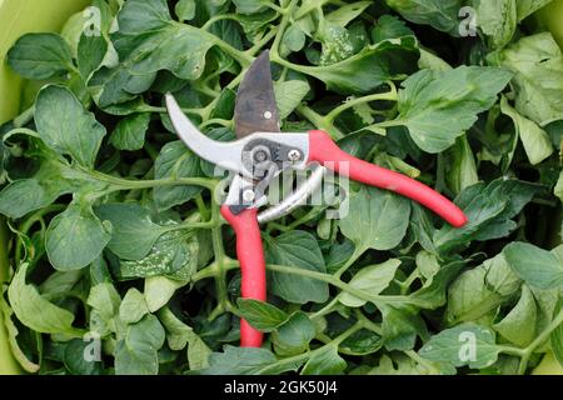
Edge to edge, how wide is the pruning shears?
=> 185 mm.
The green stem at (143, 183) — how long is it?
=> 94 mm.
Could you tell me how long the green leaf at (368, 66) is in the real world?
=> 78 mm.
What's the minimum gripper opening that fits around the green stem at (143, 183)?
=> 5 mm.
